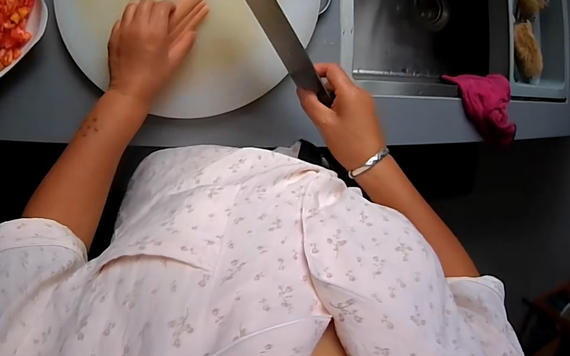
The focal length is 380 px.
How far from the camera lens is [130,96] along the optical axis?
0.385m

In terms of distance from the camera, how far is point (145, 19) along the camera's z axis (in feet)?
1.257

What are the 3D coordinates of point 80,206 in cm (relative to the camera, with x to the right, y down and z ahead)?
(-19.9, 3.5, 33.5)

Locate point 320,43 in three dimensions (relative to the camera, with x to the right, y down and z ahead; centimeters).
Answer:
(5.6, -19.5, 52.8)

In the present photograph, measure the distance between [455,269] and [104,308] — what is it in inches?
13.74

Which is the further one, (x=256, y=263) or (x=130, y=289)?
(x=256, y=263)

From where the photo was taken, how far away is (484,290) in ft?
1.133

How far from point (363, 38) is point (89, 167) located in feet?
3.533

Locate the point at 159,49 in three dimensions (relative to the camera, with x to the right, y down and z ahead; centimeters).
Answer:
(-14.0, -14.4, 38.9)

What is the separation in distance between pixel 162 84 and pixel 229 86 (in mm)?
97

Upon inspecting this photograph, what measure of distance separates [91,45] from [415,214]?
45.6 cm

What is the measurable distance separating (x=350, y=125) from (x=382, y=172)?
0.063 m

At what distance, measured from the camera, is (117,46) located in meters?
0.385

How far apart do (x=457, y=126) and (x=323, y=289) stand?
52.9 cm

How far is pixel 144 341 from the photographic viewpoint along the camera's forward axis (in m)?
0.178

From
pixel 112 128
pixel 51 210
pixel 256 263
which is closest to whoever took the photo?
pixel 256 263

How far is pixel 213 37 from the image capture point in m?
0.459

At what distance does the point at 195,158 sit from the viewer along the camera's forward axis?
1.522ft

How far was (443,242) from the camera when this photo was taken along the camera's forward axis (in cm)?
39.8

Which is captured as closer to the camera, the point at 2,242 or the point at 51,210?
the point at 2,242

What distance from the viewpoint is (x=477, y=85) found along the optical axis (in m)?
0.621

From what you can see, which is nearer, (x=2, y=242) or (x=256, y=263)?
(x=256, y=263)

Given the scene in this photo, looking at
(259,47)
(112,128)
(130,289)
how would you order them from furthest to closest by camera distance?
1. (259,47)
2. (112,128)
3. (130,289)
